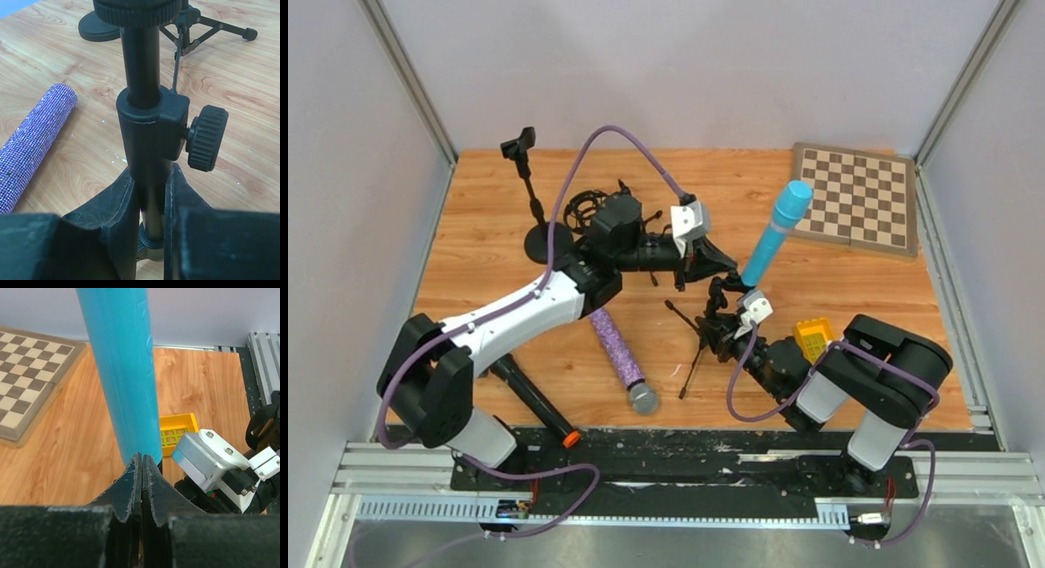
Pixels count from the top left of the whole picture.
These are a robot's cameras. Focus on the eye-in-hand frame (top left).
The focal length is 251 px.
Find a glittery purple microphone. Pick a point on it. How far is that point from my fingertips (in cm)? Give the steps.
Where the fingertips would meet: pixel (150, 168), depth ~ 14.9 cm
Glittery purple microphone: pixel (16, 158), depth ~ 23.7 cm
Forward = object depth - fingertip depth = 23.7 - 14.9 = 8.8 cm
Right of the fingertips ~ -13.1 cm
Down from the fingertips ~ 0.1 cm
Distance = sqrt(forward**2 + right**2 + down**2) = sqrt(8.8**2 + (-13.1)**2 + 0.1**2) = 15.8 cm
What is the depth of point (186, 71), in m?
0.353
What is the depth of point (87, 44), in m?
0.437
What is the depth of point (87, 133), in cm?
29.8
